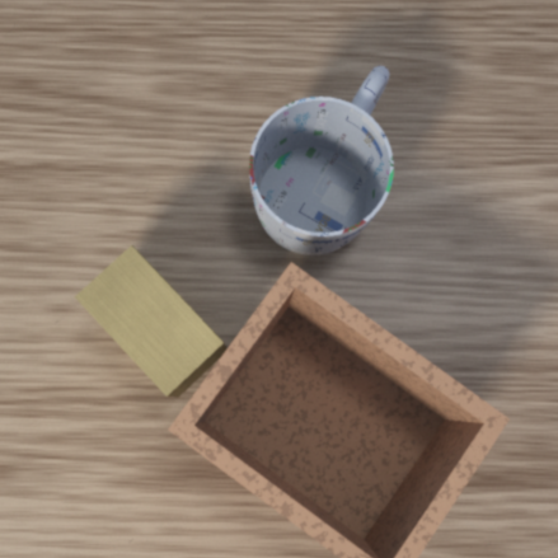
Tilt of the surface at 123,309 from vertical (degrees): 90°
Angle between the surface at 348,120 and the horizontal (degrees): 89°
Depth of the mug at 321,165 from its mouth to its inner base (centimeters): 6.7 cm
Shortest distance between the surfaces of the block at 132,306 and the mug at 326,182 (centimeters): 6.1 cm
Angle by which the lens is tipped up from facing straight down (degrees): 9°
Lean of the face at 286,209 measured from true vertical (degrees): 90°
